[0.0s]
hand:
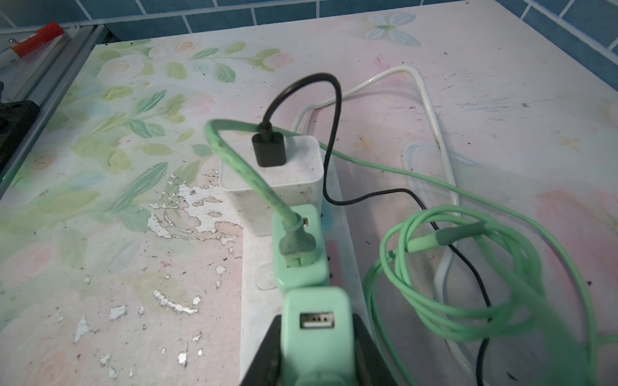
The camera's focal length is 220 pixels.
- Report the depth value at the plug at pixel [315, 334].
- The plug at pixel [315, 334] appears at a camera distance of 74 millimeters.
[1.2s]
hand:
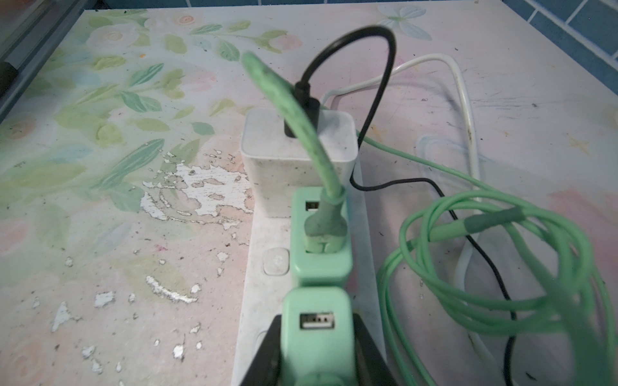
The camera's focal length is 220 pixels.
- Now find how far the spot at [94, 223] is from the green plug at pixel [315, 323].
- The estimated distance from the spot at [94, 223] to the green plug at pixel [315, 323] is 199 millimeters.
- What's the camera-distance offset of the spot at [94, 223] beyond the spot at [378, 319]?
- Compared with the spot at [378, 319], the spot at [94, 223] is farther from the lens by 50 millimeters.
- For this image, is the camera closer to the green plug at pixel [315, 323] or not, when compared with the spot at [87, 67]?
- yes
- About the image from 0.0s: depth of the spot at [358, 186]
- The distance between the lens and the spot at [358, 186] is 213 millimeters.
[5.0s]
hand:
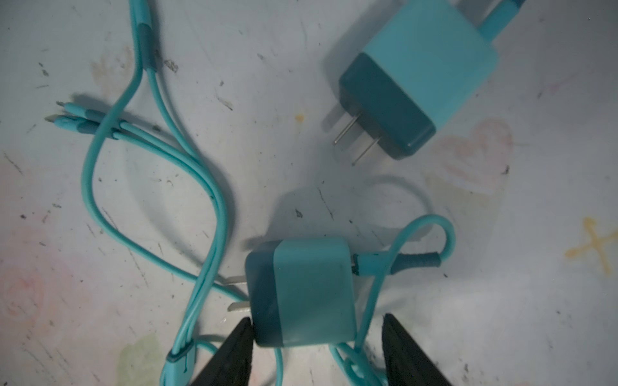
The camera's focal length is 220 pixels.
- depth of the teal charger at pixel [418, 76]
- The range from the camera to the teal charger at pixel [418, 76] is 78 millimeters.
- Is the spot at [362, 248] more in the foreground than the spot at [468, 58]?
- no
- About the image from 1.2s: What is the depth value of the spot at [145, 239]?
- The photo places the spot at [145, 239] at a depth of 166 millimeters.
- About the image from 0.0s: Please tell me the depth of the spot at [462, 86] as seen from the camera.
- The z-distance from the camera to the spot at [462, 86] is 284 millimeters.
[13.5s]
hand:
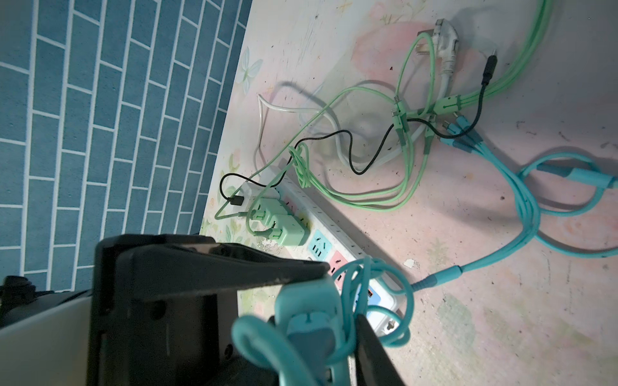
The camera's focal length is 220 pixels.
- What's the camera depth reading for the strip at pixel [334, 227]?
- The strip at pixel [334, 227] sits 302 millimeters from the camera.
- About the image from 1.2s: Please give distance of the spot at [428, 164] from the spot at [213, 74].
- The spot at [428, 164] and the spot at [213, 74] are 264 millimeters apart.
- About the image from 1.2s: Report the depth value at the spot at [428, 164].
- The spot at [428, 164] has a depth from the camera of 208 millimeters.
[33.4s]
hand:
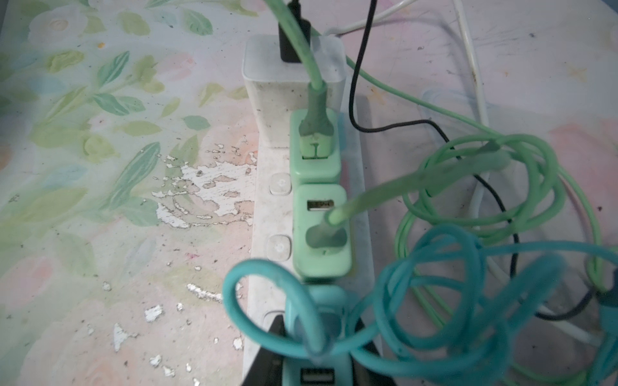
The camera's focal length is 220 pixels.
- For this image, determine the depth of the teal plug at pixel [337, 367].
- The camera sees the teal plug at pixel [337, 367] at a depth of 71 millimeters.
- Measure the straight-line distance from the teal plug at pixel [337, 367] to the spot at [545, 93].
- Going straight from the teal plug at pixel [337, 367] to the spot at [545, 93] covers 315 millimeters.
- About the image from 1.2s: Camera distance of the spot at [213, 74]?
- The spot at [213, 74] lies at roughly 265 millimeters from the camera.
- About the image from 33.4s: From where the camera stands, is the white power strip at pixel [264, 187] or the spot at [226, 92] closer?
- Comparing how far the white power strip at pixel [264, 187] and the spot at [226, 92] are from the camera, the nearer is the white power strip at pixel [264, 187].
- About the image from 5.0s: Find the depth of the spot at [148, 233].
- The z-distance from the camera to the spot at [148, 233] is 127 millimeters.
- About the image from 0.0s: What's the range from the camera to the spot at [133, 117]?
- The spot at [133, 117] is at a depth of 270 millimeters.
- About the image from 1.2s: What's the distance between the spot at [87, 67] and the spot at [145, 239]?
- The actual distance between the spot at [87, 67] and the spot at [145, 239] is close to 248 millimeters.
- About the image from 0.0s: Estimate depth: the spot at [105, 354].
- In camera coordinates, the spot at [105, 354] has a depth of 151 millimeters.
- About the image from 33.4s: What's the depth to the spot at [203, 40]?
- The spot at [203, 40] lies at roughly 245 millimeters from the camera.
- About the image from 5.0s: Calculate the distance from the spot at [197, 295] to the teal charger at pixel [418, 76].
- The spot at [197, 295] and the teal charger at pixel [418, 76] are 136 millimeters apart.
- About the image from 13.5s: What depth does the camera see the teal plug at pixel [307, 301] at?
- The range from the camera to the teal plug at pixel [307, 301] is 83 millimeters.
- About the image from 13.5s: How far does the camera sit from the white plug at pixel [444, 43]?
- The z-distance from the camera to the white plug at pixel [444, 43] is 220 millimeters.
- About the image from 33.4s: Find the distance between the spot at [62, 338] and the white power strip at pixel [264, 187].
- The 3D distance between the spot at [62, 338] and the white power strip at pixel [264, 187] comes to 169 millimeters.
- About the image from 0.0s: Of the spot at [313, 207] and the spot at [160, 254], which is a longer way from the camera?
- As for the spot at [313, 207] and the spot at [160, 254], the farther away is the spot at [160, 254].
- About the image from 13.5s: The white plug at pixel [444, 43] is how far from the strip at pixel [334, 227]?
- The distance of the strip at pixel [334, 227] from the white plug at pixel [444, 43] is about 227 millimeters.
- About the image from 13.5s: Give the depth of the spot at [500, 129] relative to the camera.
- Measured from the camera, the spot at [500, 129] is 203 millimeters away.
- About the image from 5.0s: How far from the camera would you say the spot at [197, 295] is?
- The camera is separated from the spot at [197, 295] by 113 millimeters.
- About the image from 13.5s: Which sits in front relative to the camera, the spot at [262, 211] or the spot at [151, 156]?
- Comparing the spot at [262, 211] with the spot at [151, 156], the nearer to the camera is the spot at [262, 211].
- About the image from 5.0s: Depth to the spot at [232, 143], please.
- The photo places the spot at [232, 143] at a depth of 116 millimeters.
